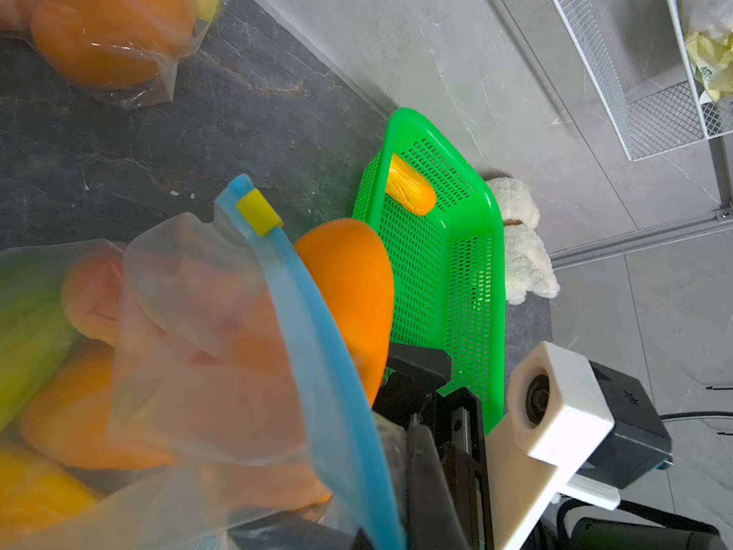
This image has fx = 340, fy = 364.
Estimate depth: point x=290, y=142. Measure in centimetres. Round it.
Approximately 42 centimetres.
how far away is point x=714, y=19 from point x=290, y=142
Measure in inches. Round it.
Approximately 18 inches.
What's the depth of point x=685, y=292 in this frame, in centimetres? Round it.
Approximately 68 centimetres.
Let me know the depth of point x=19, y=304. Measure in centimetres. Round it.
Approximately 23 centimetres.
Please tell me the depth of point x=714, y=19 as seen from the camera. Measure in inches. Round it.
Approximately 11 inches.
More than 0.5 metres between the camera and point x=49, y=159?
No.
